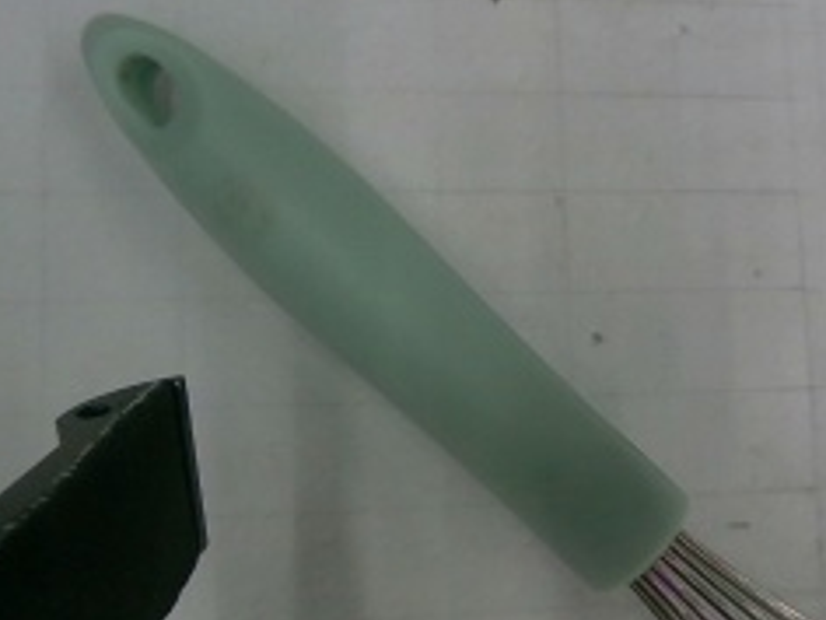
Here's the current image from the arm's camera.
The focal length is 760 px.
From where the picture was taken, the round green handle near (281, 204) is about 12.3 cm away.
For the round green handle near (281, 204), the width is 2.4 cm.
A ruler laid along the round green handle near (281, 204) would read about 13.5 cm.
